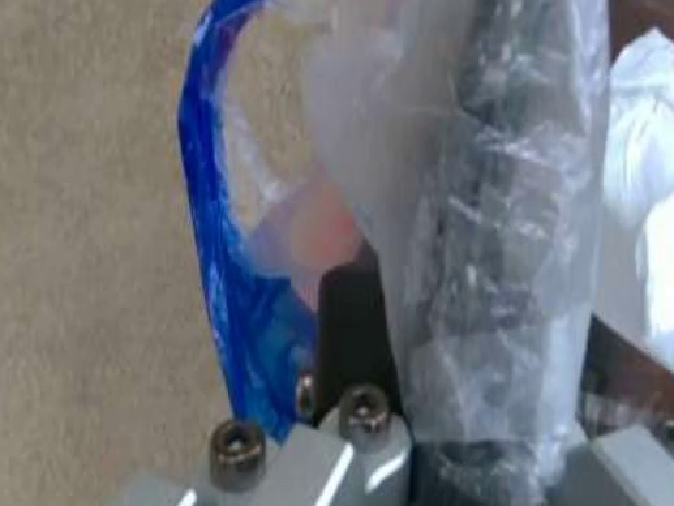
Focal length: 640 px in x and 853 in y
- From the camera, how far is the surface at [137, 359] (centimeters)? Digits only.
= 40.6
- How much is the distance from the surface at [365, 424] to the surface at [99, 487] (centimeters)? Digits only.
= 34.0
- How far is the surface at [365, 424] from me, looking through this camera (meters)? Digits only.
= 0.098
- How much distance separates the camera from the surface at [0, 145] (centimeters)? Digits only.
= 40.1
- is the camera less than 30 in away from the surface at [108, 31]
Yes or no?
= yes
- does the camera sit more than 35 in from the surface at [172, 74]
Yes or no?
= no
